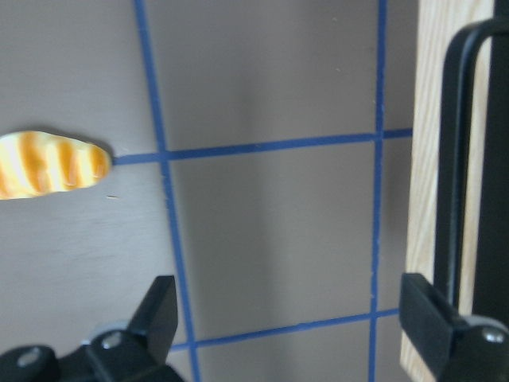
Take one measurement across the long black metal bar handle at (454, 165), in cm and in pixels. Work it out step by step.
Real size ≈ 12.4 cm
Edge pixels: (434, 275), (481, 21)
Size in pixels = √((481 - 434)² + (275 - 21)²) = 258 px
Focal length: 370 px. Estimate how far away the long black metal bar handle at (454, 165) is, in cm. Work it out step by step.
Depth = focal length · real size / size in pixels = 370 · 12.4 / 258 = 17.8 cm
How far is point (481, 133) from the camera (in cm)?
20.7
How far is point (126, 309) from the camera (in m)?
0.42
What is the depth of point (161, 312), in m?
0.12
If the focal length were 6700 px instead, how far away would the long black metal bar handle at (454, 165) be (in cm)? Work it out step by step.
Depth = focal length · real size / size in pixels = 6700 · 12.4 / 258 = 322.0 cm
